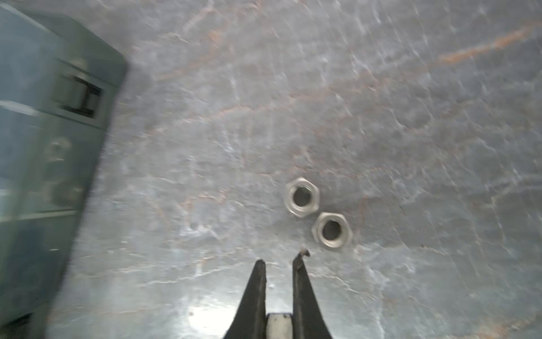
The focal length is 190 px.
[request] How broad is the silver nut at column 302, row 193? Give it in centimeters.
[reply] 3 centimeters
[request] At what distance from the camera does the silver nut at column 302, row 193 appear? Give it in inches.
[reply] 6 inches
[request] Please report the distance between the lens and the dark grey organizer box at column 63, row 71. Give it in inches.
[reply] 6 inches
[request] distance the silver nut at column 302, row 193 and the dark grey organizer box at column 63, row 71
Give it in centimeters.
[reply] 22 centimeters
